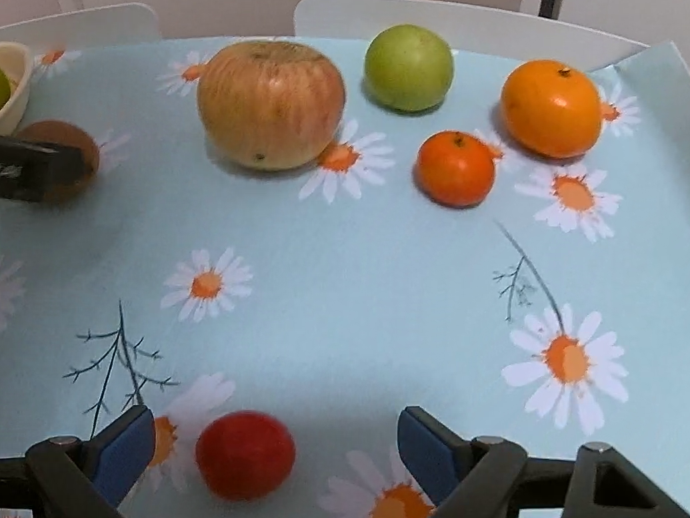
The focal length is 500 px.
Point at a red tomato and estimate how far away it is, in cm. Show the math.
Position in the image: (246, 453)
Edge pixels: (202, 474), (290, 435)
Size in the image = sqrt((290 - 202)**2 + (474 - 435)**2) = 96 px
Real size ~ 3.2 cm
Distance = focal length * real size / size in the image = 500 * 3.2 / 96 = 16.7 cm
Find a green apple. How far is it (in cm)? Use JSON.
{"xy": [409, 68], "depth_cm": 24.1}
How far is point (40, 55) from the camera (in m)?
0.359
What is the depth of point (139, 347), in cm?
20.6
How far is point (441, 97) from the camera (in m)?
0.257
